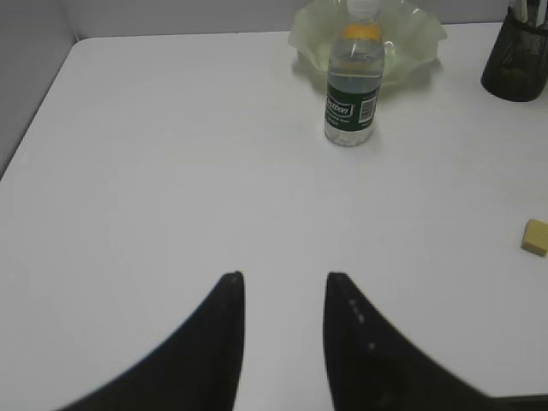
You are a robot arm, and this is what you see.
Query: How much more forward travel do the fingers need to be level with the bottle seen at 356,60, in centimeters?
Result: 34.5
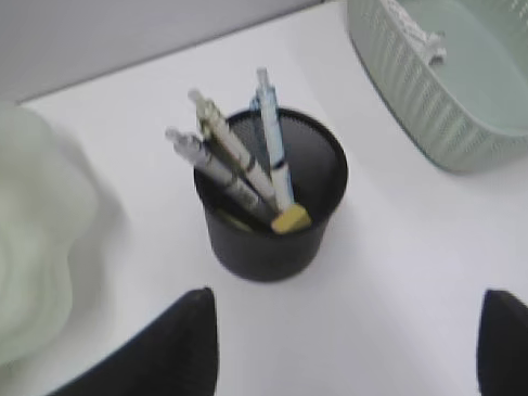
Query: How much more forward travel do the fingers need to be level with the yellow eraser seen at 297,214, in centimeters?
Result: 20.0
